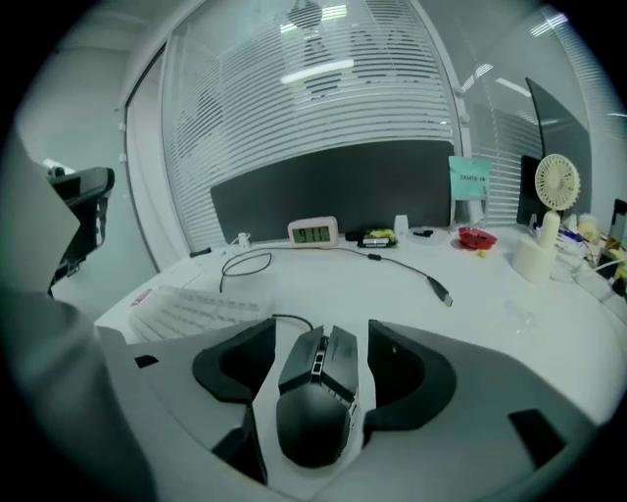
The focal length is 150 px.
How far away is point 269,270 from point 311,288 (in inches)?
5.41

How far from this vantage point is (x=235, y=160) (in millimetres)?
471

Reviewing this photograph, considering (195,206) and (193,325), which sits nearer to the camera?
(193,325)

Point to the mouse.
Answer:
(315, 397)

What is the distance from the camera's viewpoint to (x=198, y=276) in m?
0.367

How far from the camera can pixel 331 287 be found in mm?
243

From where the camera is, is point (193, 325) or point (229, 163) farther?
point (229, 163)

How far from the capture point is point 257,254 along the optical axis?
0.446 m

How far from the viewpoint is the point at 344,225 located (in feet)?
1.393

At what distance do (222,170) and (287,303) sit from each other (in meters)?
0.594

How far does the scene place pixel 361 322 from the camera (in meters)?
0.170

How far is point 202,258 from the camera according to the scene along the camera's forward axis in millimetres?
518

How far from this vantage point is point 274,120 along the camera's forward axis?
390 millimetres

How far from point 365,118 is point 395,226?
0.336 meters

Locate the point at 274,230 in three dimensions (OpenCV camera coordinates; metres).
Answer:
(-0.144, -0.063, 0.486)

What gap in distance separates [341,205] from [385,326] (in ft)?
1.210

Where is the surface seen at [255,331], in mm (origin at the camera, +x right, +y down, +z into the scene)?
(-32, 43, 68)

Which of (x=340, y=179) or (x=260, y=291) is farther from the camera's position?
(x=340, y=179)
